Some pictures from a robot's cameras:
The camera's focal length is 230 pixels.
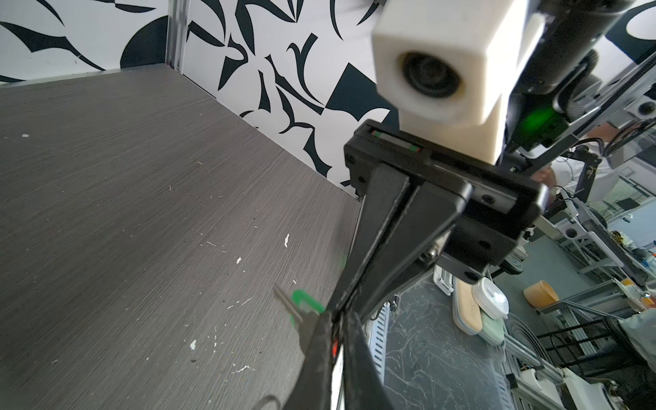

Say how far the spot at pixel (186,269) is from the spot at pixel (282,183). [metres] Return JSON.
{"result_m": 0.306}
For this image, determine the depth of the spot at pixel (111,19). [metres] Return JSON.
{"result_m": 0.527}
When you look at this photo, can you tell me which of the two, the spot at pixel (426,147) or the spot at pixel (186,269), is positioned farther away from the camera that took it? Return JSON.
{"result": "spot at pixel (186,269)"}
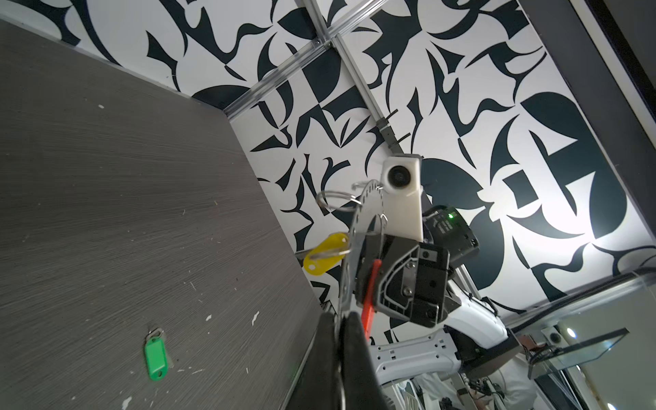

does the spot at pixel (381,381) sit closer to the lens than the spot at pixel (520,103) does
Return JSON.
{"result": true}
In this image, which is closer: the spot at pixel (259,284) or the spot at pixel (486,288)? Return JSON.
{"result": "spot at pixel (259,284)"}
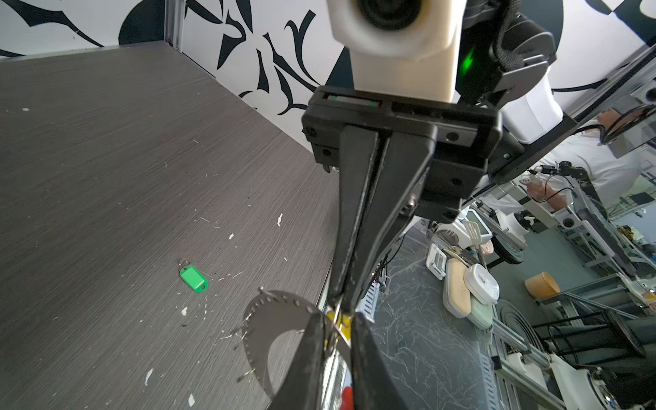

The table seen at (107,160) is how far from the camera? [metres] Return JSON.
{"result_m": 0.408}
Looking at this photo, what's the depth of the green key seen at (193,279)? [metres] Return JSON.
{"result_m": 0.368}
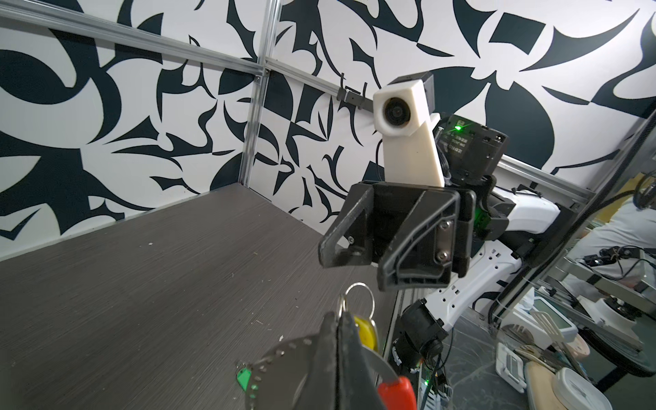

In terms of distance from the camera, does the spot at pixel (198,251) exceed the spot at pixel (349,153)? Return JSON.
{"result": false}
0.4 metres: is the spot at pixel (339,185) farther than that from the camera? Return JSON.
{"result": true}
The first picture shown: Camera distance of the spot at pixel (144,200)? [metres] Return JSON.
{"result_m": 0.407}
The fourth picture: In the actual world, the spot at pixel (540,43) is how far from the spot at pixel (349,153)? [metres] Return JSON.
{"result_m": 0.537}
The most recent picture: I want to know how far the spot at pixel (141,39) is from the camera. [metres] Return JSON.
{"result_m": 0.477}
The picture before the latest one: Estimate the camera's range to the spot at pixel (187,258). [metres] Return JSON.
{"result_m": 0.385}
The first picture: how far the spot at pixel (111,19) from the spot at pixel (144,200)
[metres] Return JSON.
{"result_m": 0.441}
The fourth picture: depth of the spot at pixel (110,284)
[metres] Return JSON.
{"result_m": 0.455}
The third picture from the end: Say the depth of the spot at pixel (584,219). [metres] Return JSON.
{"result_m": 0.649}
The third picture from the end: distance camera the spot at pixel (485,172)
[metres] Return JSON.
{"result_m": 0.696}
